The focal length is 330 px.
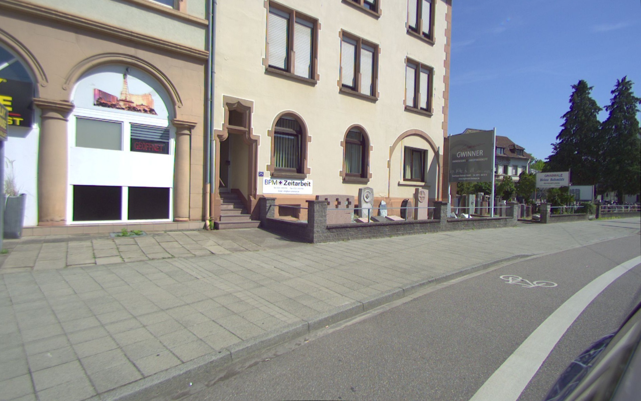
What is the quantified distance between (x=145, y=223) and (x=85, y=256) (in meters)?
2.77

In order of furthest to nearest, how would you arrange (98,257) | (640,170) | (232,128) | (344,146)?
(640,170) → (344,146) → (232,128) → (98,257)

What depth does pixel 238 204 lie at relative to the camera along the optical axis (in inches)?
403

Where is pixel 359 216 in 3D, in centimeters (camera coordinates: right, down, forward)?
(149, 65, 1157)

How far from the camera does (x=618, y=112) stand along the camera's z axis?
130 ft

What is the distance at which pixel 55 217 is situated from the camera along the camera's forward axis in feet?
25.5

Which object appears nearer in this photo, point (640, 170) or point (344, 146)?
point (344, 146)

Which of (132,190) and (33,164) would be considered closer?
(33,164)

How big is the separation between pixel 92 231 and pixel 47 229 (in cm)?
85

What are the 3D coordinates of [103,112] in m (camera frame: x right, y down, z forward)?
(-5.30, -2.01, 8.27)

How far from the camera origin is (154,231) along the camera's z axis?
8644 millimetres

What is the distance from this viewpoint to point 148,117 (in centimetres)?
889

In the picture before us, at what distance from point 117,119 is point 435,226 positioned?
10.0m

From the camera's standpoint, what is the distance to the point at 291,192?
11.4 metres

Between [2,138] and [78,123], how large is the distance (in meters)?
1.44

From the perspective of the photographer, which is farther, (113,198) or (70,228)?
(113,198)

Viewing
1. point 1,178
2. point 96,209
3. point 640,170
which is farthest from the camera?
point 640,170

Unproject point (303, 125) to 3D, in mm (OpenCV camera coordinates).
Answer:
(-435, -2399, 11629)

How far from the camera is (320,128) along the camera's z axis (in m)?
12.1

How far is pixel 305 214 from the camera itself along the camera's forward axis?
9313 millimetres

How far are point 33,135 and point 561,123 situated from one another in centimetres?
5527

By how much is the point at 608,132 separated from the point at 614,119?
1664mm

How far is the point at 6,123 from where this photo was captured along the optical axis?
7.20 m
